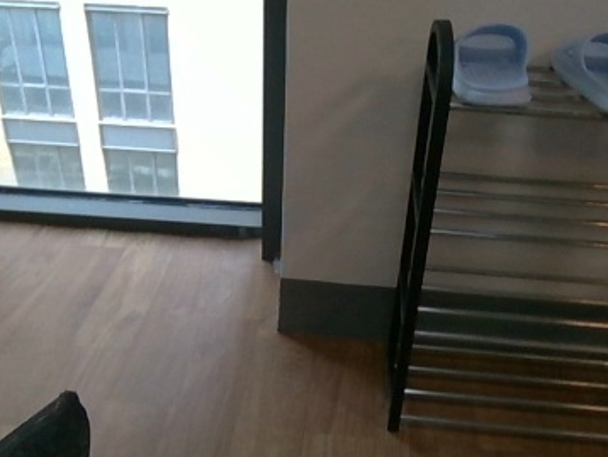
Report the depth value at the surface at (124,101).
The range from the camera to the surface at (124,101) is 1.503 m.
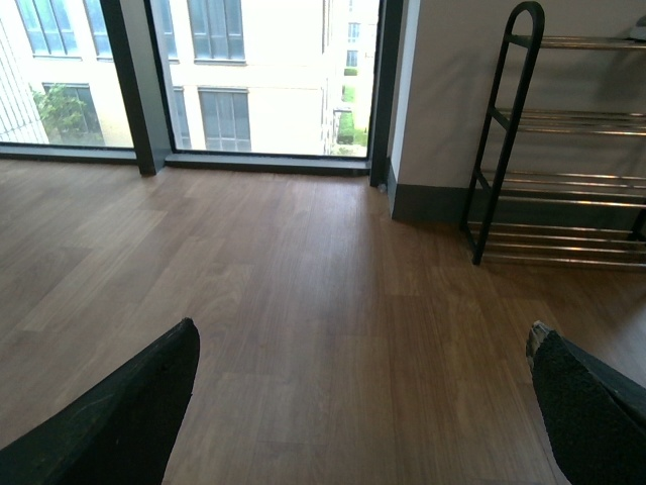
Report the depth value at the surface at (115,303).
The range from the camera to the surface at (115,303) is 0.884 m.
